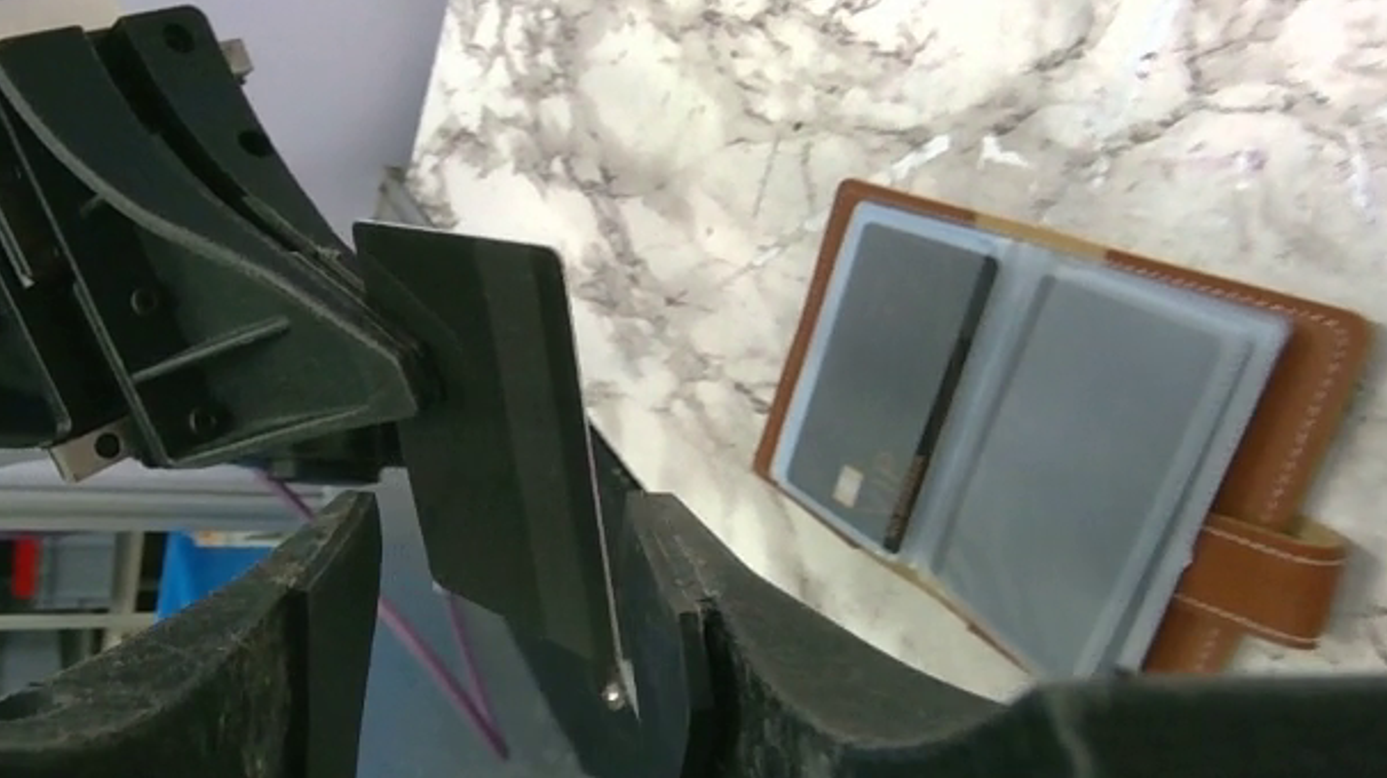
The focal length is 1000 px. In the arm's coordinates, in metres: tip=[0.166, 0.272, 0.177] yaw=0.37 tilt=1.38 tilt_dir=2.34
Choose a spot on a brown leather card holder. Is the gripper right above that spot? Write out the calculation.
Brown leather card holder: pixel (1266, 564)
Where the gripper would land: (1124, 542)
Error right in the picture ≈ 0.027 m
Error up in the picture ≈ -0.007 m
Picture right, in the arm's axes = (cos(yaw), sin(yaw)) = (cos(0.37), sin(0.37)) = (0.932, 0.362)
Picture up, in the arm's axes = (-sin(yaw), cos(yaw)) = (-0.362, 0.932)
Move = error right × picture right + error up × picture up = 0.027 × (0.932, 0.362) + (-0.007) × (-0.362, 0.932) = (0.028, 0.003) m
Goal = tip + move = (0.166, 0.272) + (0.028, 0.003) = (0.194, 0.275) m
Length of the move = √(0.028² + 0.003²) = 0.028 m
Lined up (within 0.02 m)? 0.028 ≥ 0.02, so no
